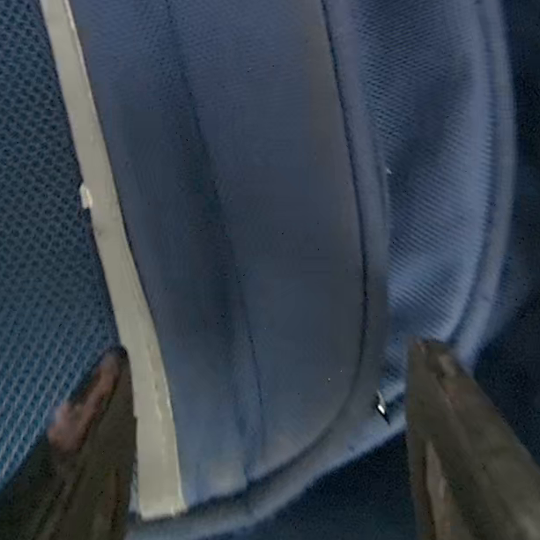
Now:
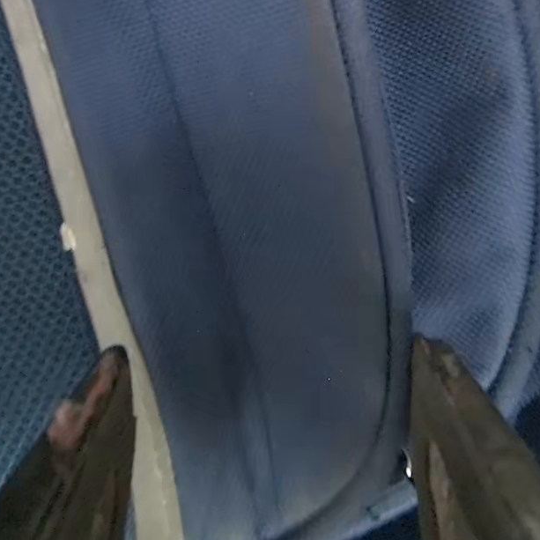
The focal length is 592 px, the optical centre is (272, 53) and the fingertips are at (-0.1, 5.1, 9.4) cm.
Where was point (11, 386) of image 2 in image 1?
[32, 330]
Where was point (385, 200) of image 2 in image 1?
[365, 173]
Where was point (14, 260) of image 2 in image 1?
[38, 217]
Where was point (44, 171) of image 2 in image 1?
[68, 137]
